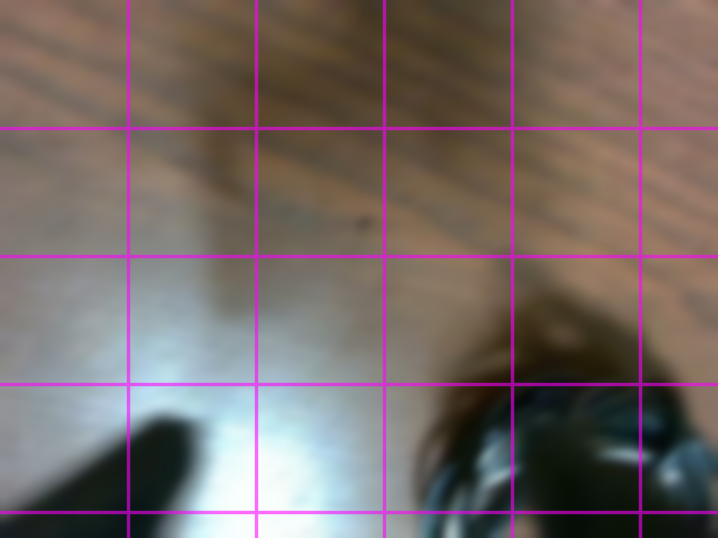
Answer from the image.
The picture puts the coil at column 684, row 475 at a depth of 0.165 m.
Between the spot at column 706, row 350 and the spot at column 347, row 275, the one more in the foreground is the spot at column 347, row 275.
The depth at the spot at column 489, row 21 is 0.157 m.
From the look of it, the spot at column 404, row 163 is 0.160 m from the camera.
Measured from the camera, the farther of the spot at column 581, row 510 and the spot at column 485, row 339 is the spot at column 485, row 339.
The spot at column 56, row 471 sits 0.159 m from the camera.
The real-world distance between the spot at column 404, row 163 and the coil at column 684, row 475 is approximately 0.143 m.
